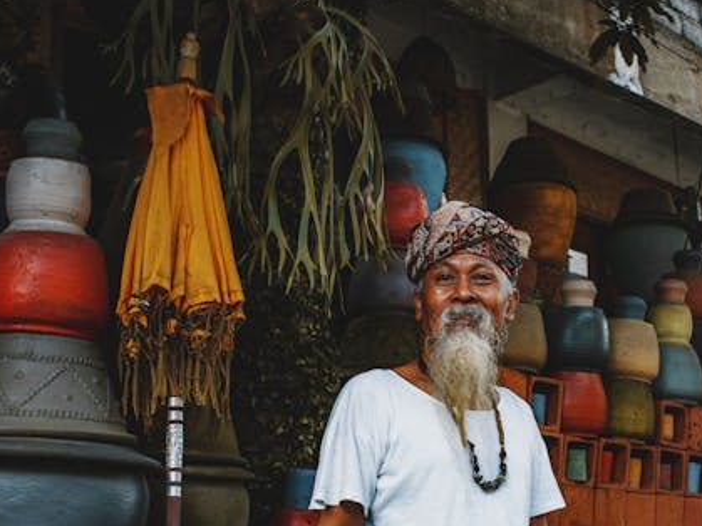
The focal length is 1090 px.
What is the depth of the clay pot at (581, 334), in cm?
465.2
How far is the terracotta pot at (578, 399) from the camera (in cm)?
460.9
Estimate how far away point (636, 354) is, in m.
4.84
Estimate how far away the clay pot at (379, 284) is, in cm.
405.5
